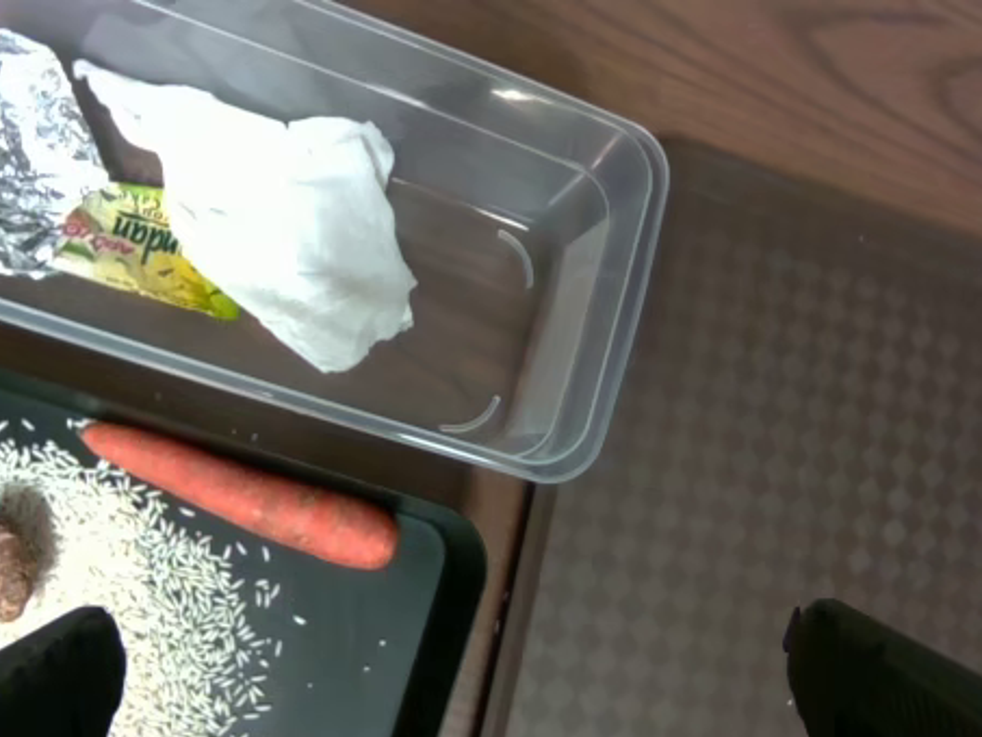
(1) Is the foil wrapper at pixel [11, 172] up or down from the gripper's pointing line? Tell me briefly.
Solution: It's up in the gripper's frame.
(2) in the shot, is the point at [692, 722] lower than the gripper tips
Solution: Yes.
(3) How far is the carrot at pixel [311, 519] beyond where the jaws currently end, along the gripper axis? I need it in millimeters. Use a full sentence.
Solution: In the pointing direction, the distance still to close between the jaws and the carrot at pixel [311, 519] is 161 millimeters.
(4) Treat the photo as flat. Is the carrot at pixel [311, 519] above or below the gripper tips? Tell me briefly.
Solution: In the photo, the carrot at pixel [311, 519] is above the gripper tips.
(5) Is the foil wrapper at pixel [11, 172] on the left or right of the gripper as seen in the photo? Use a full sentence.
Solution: To grasp the foil wrapper at pixel [11, 172], the jaws have to slide left.
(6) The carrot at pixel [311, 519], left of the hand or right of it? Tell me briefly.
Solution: The carrot at pixel [311, 519] lies to the gripper's left.
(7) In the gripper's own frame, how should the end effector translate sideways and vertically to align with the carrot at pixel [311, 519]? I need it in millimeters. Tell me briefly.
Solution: It's 59 millimeters to the left and 99 millimeters down.
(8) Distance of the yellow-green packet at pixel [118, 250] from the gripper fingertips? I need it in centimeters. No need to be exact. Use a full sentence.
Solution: The yellow-green packet at pixel [118, 250] sits 26 centimeters from the gripper's fingertips.
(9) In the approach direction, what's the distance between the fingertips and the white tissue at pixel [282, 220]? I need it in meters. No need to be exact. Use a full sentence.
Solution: In the pointing direction, the distance still to close between the jaws and the white tissue at pixel [282, 220] is 0.22 meters.
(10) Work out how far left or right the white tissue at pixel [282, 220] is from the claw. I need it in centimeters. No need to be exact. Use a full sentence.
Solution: The lateral shift required before the jaws line up with the white tissue at pixel [282, 220] is 7 centimeters to the left.
